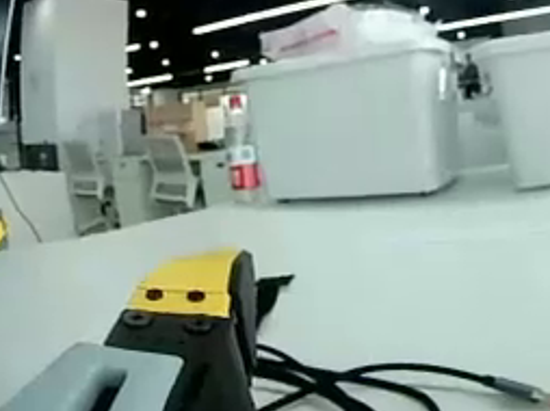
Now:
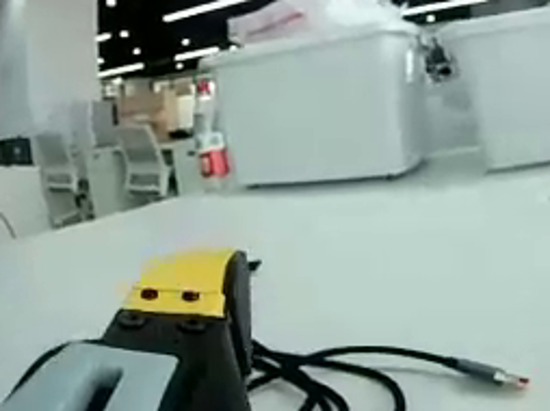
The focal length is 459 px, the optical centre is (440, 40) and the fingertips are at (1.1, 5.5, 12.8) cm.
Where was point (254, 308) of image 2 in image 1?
[276, 318]
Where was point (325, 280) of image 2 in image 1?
[360, 296]
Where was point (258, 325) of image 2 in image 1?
[283, 338]
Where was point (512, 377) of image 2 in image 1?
[548, 396]
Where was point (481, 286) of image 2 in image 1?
[516, 305]
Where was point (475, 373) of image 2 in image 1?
[512, 391]
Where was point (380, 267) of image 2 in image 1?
[414, 284]
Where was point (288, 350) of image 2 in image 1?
[324, 365]
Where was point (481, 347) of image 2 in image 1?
[519, 365]
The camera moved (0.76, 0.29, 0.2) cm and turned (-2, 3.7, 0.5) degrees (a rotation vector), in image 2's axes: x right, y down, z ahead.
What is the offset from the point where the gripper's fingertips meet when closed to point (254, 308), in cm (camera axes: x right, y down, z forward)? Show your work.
In image 1: (276, 318)
Lens distortion: too large to triangulate
Estimated depth ≈ 26.2 cm
Right of the camera ≈ -13.0 cm
Down from the camera ≈ 18.8 cm
From the fingertips = (right, down, depth) - fingertips = (-13.0, 18.8, 26.2) - (1.1, 5.5, 12.8) = (-14.1, 13.3, 13.4) cm
Between the fingers? no
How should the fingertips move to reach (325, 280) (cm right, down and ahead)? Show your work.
In image 1: (360, 296)
Lens distortion: too large to triangulate
Estimated depth ≈ 31.4 cm
Right of the camera ≈ -8.9 cm
Down from the camera ≈ 18.7 cm
From the fingertips = (right, down, depth) - fingertips = (-8.9, 18.7, 31.4) - (1.1, 5.5, 12.8) = (-10.0, 13.2, 18.6) cm
Between the fingers? no
